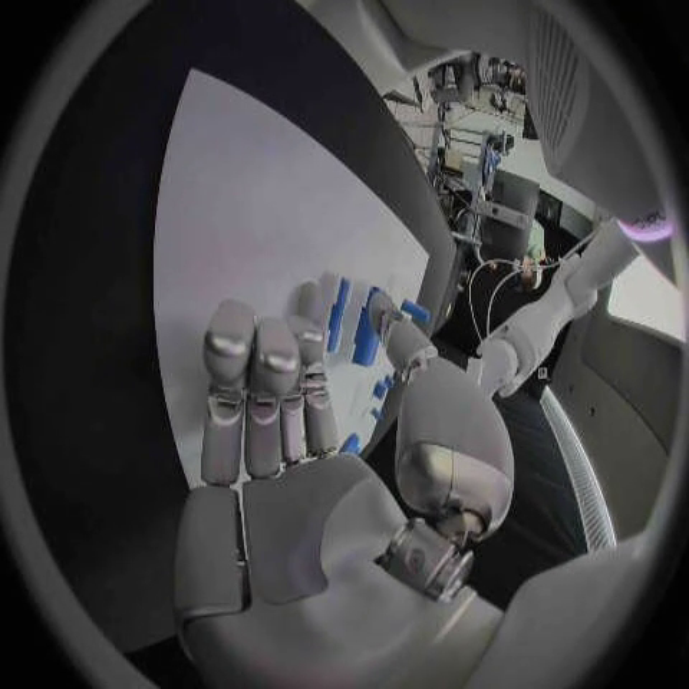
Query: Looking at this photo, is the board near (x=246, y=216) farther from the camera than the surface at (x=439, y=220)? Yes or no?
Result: no
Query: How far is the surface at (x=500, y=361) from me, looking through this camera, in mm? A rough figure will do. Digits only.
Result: 311
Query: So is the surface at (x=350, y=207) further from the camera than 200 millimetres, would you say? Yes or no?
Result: no
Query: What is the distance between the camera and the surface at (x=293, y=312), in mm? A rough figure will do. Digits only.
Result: 130
